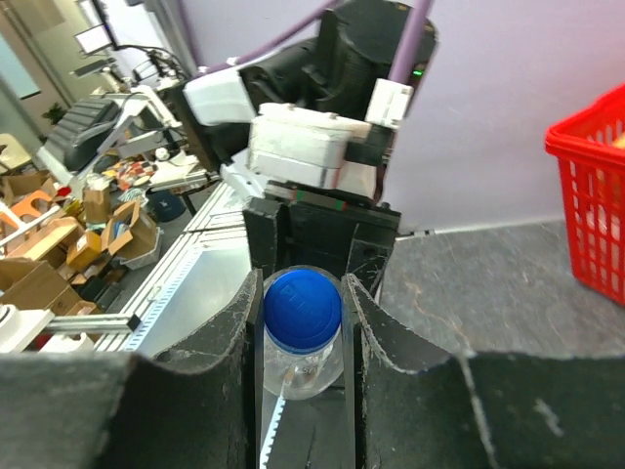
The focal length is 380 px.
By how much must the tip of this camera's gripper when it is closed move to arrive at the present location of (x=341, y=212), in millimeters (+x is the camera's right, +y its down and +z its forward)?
(19, -30, 59)

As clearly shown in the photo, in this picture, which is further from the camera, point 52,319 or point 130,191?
point 130,191

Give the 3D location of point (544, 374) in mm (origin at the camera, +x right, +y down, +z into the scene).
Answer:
(20, 12, 33)

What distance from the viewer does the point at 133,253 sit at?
2609 millimetres

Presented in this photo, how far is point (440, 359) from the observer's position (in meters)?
0.069

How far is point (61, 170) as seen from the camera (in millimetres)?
643

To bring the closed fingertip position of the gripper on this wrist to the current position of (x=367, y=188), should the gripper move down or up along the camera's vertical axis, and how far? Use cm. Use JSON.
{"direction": "up", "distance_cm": 4.3}

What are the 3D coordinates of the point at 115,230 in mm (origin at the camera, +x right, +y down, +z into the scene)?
(-1352, -41, 2636)

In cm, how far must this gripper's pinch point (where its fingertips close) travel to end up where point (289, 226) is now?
8.5

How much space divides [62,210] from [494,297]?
3.019 m

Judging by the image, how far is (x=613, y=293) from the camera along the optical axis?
0.498 metres

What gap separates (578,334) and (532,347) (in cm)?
5.9

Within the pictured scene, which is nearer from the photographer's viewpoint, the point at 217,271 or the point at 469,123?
the point at 469,123

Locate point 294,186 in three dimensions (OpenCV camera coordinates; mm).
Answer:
(-9, -28, 218)

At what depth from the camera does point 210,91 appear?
1.396 feet

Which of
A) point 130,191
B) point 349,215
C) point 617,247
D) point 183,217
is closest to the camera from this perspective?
point 349,215

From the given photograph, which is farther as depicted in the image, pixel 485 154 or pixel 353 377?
pixel 485 154

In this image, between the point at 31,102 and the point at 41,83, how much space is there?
26.6cm

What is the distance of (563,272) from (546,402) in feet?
2.152

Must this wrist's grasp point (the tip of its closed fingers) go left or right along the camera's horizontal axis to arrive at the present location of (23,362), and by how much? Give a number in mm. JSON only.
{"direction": "left", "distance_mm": 24}

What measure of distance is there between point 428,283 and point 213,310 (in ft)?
1.594

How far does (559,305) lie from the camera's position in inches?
21.05

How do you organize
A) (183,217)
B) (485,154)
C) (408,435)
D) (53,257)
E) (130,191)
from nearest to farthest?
(408,435) → (485,154) → (53,257) → (183,217) → (130,191)

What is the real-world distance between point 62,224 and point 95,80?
2362 mm

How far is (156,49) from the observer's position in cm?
70.7

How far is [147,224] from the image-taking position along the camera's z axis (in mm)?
2710

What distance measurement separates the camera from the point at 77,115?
75.5cm
